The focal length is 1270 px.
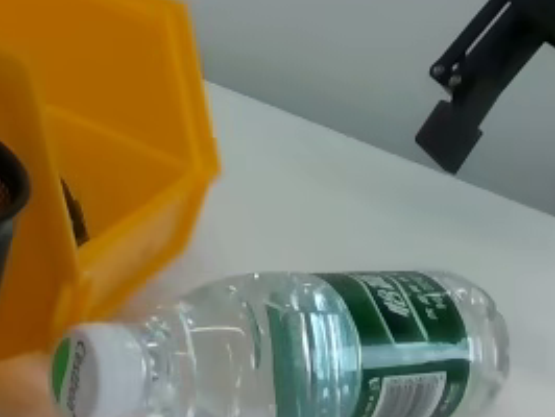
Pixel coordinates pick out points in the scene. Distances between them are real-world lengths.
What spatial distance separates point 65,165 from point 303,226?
170 mm

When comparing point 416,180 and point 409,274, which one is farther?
point 416,180

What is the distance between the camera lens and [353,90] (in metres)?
0.862

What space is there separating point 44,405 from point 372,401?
110 millimetres

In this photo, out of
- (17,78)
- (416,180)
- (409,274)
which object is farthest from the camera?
(416,180)

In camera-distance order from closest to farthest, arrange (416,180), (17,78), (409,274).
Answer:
(17,78) < (409,274) < (416,180)

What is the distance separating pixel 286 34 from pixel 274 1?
0.080 ft

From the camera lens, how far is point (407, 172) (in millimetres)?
792

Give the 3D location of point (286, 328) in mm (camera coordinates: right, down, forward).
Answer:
(3, 39, 414)

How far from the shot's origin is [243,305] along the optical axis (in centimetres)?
41.6

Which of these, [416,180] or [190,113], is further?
[416,180]

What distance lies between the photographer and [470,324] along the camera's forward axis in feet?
1.517

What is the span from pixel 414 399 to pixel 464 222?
31.1 centimetres

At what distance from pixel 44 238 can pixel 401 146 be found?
50.5 cm

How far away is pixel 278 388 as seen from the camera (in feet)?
1.350

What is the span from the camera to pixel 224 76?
881 millimetres

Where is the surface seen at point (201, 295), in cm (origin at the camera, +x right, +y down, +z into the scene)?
(-2.5, 2.9, 42.0)

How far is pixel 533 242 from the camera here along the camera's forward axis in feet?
2.444

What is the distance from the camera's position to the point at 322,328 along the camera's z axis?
0.420 metres

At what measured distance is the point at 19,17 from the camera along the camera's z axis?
0.511 m

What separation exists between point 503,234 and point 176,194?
12.37 inches

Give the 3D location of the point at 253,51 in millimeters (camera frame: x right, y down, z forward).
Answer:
(-16, -109, 870)
